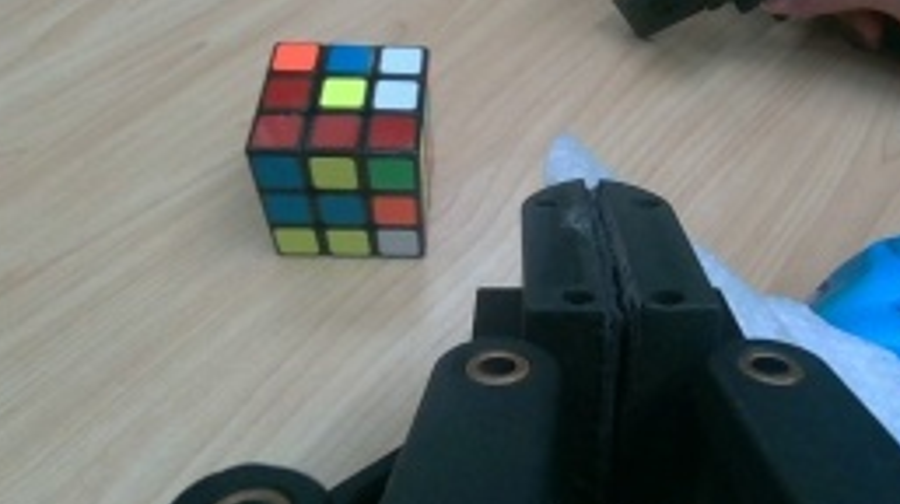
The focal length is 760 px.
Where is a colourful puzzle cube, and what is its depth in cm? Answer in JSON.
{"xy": [334, 148], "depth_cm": 24.5}
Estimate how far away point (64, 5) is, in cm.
37.2
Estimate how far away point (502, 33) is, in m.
0.377
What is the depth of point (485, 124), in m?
0.336
